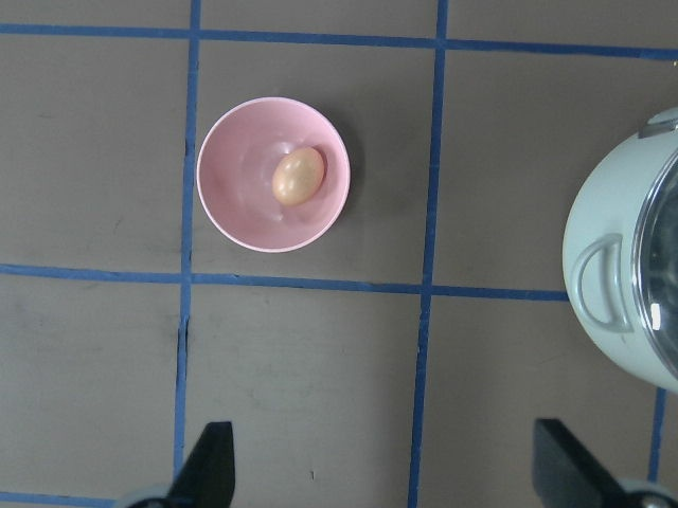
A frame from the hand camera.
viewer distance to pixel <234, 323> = 0.49 meters
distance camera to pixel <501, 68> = 0.47 meters
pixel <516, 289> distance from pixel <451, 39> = 0.25 meters
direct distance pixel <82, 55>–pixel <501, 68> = 0.41 meters
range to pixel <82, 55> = 0.48 meters
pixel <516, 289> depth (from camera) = 0.48 meters
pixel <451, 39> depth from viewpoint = 0.47 meters
